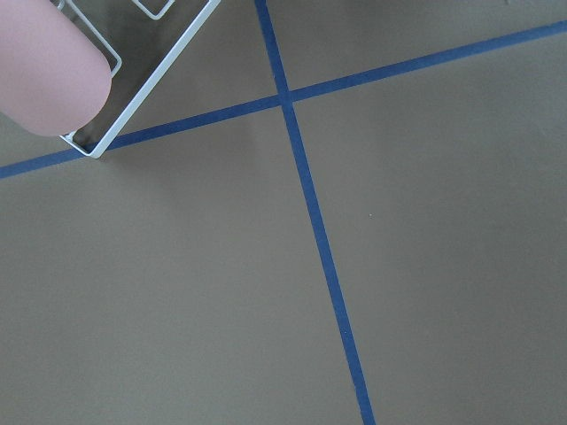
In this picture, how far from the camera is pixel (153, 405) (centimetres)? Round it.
35 centimetres
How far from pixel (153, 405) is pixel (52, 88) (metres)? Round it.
0.26 metres
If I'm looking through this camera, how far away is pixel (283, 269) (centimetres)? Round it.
35 centimetres
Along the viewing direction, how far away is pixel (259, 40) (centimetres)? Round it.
36 centimetres
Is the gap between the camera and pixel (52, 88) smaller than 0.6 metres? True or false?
true
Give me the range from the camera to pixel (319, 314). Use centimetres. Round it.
35 centimetres
